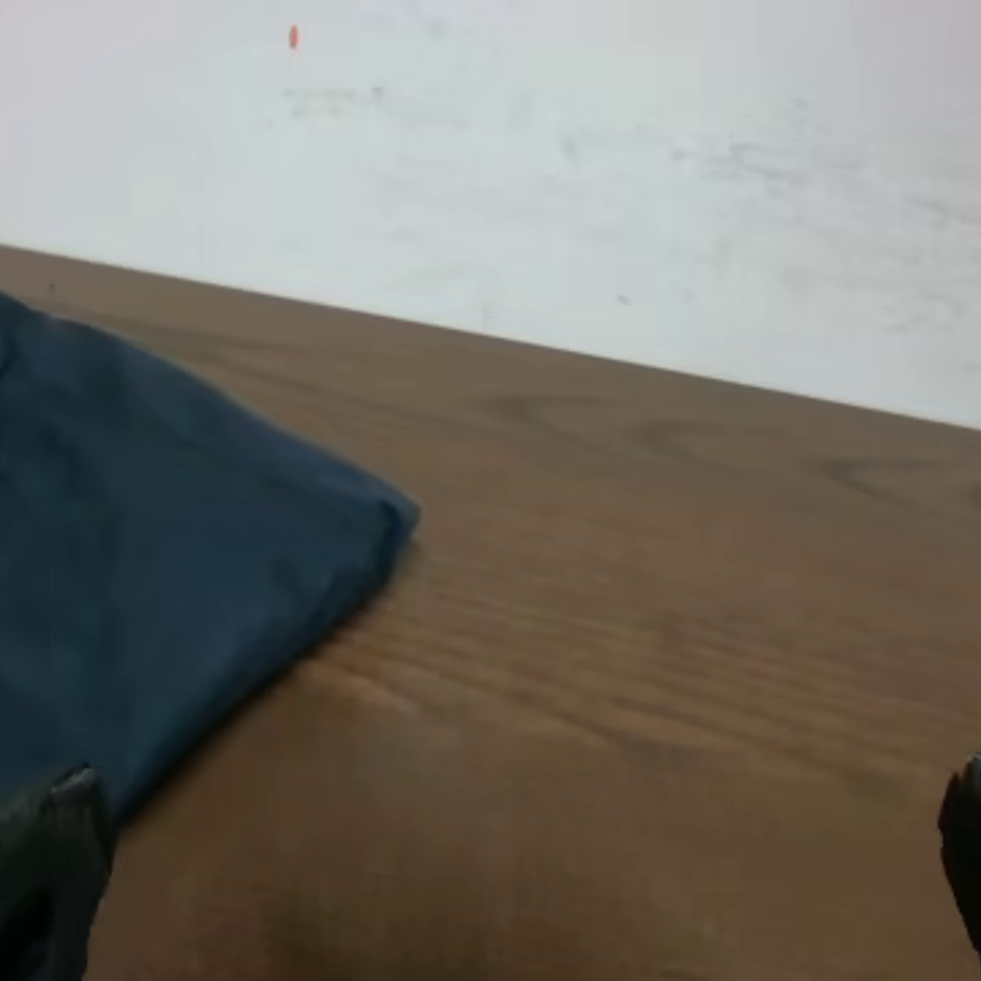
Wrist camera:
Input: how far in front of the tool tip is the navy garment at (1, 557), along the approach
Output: Around 200mm.
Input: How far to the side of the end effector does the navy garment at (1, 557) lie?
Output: Left by 189mm.
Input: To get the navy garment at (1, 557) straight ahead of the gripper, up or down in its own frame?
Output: Down.
